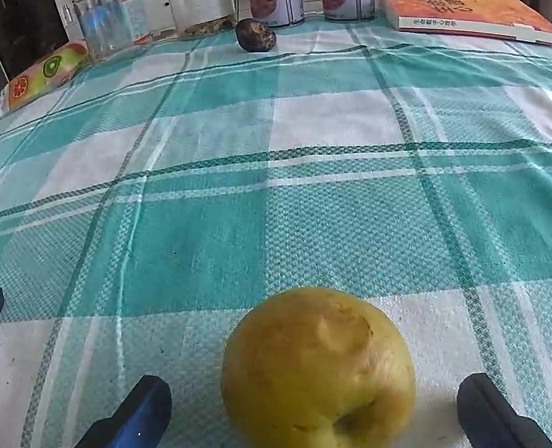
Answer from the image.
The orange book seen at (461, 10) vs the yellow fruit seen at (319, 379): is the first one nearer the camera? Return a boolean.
false
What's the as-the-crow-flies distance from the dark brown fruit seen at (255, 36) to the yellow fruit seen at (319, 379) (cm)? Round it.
34 cm
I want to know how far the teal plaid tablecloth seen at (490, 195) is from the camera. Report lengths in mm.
163 mm
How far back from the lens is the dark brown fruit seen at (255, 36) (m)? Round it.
0.34 m
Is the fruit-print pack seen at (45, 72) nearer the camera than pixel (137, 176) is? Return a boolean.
false
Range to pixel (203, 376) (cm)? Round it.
12 cm
